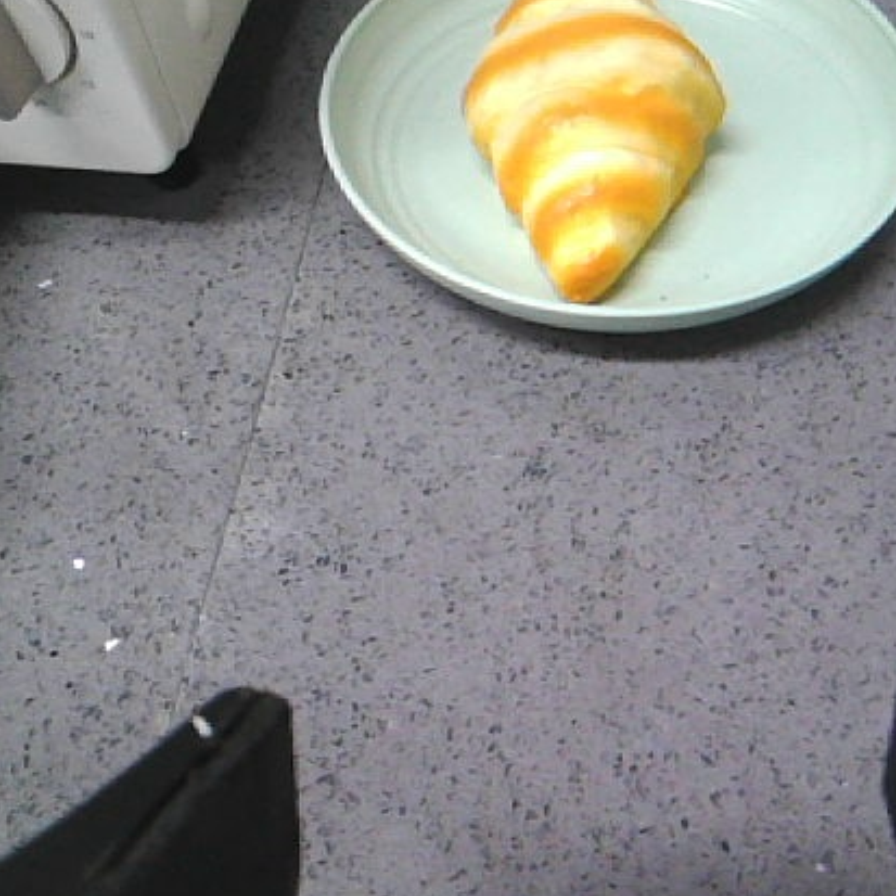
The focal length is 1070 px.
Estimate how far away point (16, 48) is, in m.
0.287
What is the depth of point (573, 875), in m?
0.244
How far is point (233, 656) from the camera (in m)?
0.274
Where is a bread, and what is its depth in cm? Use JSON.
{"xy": [593, 100], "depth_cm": 32.2}
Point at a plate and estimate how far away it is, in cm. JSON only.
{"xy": [814, 155], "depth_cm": 36.3}
